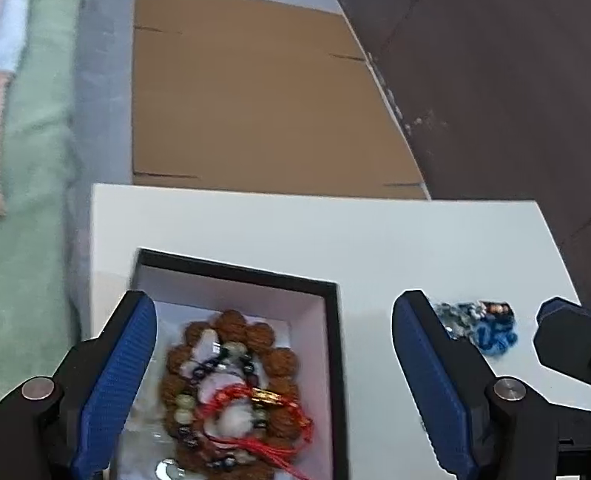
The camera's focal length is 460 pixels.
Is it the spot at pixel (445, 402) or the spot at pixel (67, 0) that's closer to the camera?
The spot at pixel (445, 402) is nearer.
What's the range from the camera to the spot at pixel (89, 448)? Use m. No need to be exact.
Roughly 0.07 m from the viewpoint.
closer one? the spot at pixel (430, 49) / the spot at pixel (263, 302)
Looks like the spot at pixel (263, 302).
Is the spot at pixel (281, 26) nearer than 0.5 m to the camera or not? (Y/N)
N
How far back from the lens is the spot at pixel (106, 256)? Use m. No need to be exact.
About 0.25 m.
